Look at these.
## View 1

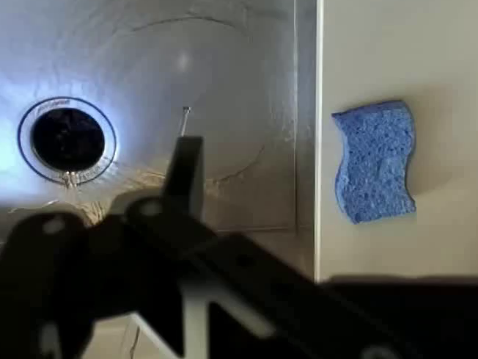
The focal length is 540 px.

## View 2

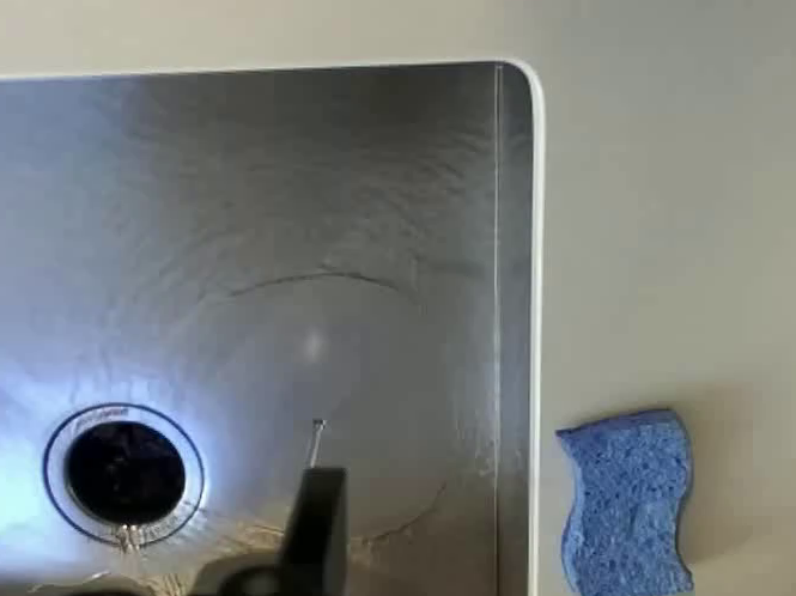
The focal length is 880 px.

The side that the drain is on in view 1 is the left.
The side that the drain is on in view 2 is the left.
